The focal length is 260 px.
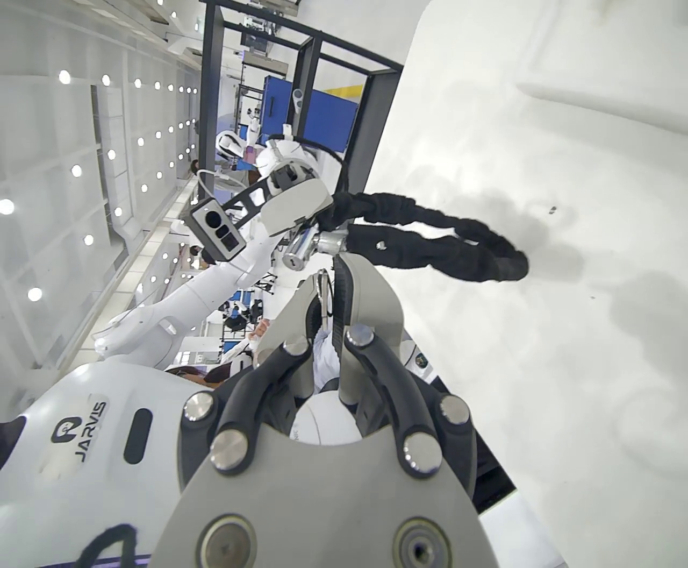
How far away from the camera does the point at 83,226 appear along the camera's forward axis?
15.132ft

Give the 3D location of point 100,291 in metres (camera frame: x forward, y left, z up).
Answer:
(5.103, 4.835, -0.376)

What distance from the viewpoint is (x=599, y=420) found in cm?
23.0

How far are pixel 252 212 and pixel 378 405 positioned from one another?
0.962ft

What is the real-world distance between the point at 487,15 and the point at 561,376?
543mm

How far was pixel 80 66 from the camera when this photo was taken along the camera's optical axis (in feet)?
12.543

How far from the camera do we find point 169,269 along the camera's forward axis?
6223mm

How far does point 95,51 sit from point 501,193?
6.955 meters

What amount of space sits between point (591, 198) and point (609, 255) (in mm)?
65

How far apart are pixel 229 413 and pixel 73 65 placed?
6545 mm

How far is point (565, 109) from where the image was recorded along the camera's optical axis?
0.899 feet

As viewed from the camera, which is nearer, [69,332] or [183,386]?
[183,386]

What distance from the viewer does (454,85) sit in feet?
1.444

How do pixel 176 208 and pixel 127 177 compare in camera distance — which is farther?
pixel 176 208

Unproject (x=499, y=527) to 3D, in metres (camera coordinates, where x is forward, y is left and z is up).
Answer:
(0.522, -0.379, -0.581)

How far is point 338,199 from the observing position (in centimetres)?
22.7

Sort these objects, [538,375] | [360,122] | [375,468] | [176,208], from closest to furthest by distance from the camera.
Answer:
[375,468] < [538,375] < [360,122] < [176,208]

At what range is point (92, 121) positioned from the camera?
4.424 m

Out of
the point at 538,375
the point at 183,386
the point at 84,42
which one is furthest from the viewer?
the point at 84,42

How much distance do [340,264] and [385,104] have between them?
1272 millimetres

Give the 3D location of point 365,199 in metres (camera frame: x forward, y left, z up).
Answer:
(0.247, -0.030, 0.071)

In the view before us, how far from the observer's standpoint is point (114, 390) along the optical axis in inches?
12.88

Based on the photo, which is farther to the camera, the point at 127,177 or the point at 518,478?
the point at 127,177
